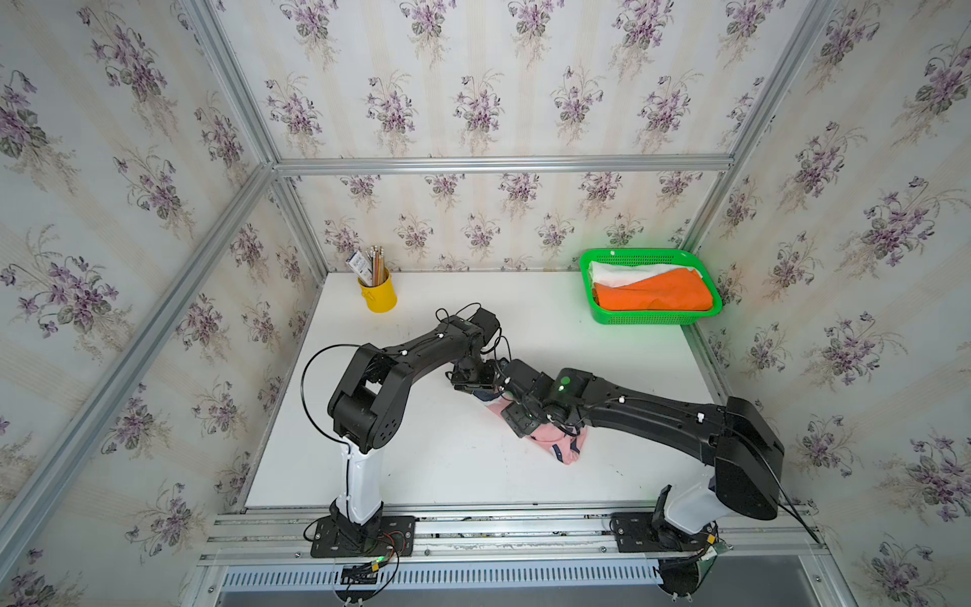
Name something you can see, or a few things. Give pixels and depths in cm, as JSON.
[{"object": "white shorts", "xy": [614, 276], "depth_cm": 112.4}, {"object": "green plastic basket", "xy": [607, 316], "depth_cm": 103.8}, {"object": "yellow pencil cup", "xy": [382, 298], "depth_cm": 106.2}]
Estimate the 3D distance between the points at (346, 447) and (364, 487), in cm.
8.6
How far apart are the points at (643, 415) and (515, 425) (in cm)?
30.0
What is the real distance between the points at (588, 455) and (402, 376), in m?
0.554
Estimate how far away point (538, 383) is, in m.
0.626
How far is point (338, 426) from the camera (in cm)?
53.8
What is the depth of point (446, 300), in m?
1.153
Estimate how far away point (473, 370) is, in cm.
80.3
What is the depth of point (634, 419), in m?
0.497
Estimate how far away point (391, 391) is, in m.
0.511
